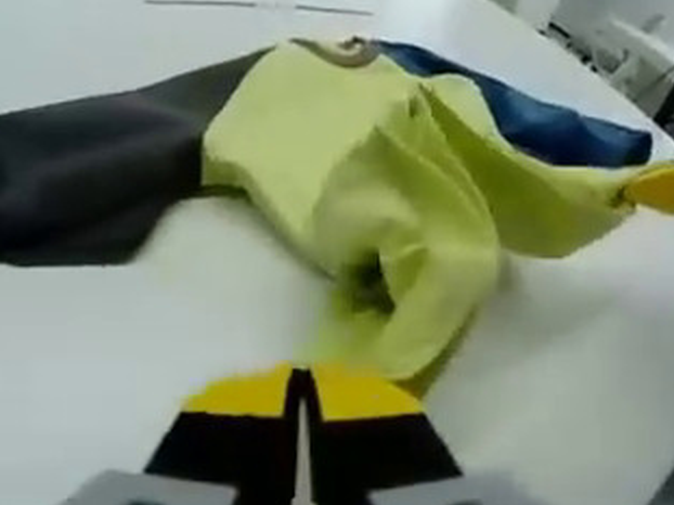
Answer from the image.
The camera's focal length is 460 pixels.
### Does the blue sleeve at pixel (536,111) appear closer to the camera than the dark grey sleeve at pixel (70,174) in this picture? Format: JSON
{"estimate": false}

### Tell me how far it is between the blue sleeve at pixel (536,111) and the dark grey sleeve at pixel (70,174). (Unit: inches) Round it. Format: JSON
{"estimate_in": 16}

### What is the Euclidean distance between the point at (113,237) and the point at (144,436), in inches? Round it. Format: JSON
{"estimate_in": 4}

### i need the depth for the point at (534,343)
(Unit: inches) Round it. Format: JSON
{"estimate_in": 9}

### Depth of the point at (525,239) from the viewer, in inches? Round it. Format: JSON
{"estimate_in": 9}

### What's the camera depth reading for the point at (655,378), in inches? Round it. Format: JSON
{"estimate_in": 10}

### What distance separates the point at (113,237) from the camera, in inches? Round it. Format: JSON
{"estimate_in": 8}

